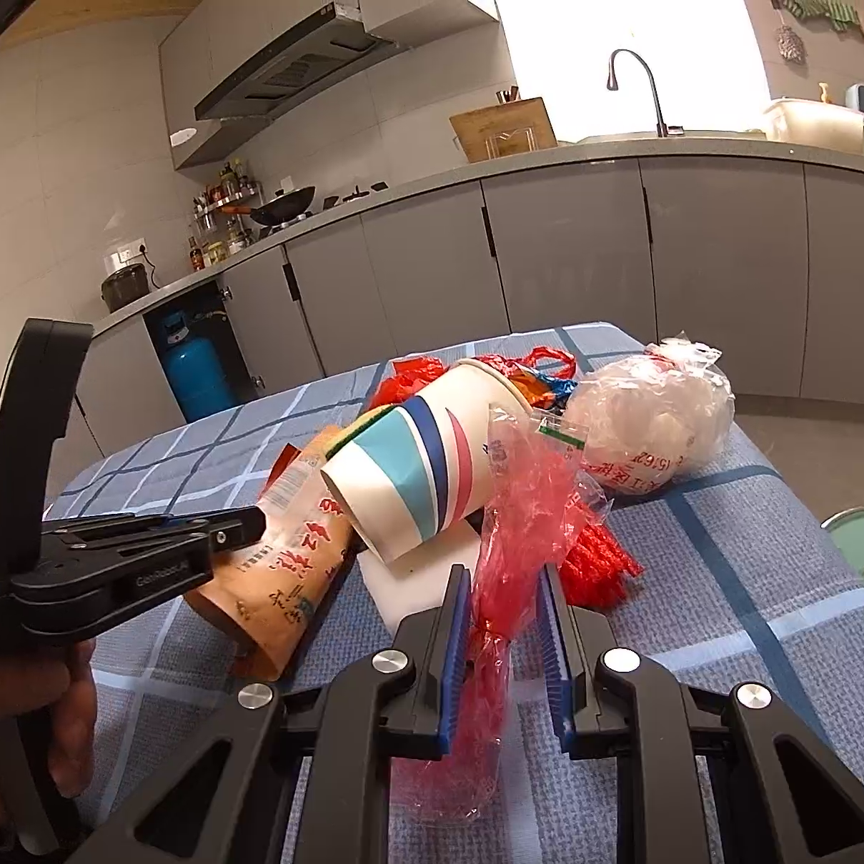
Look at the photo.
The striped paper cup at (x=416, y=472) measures 6 cm across.
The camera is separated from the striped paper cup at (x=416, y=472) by 17 cm.
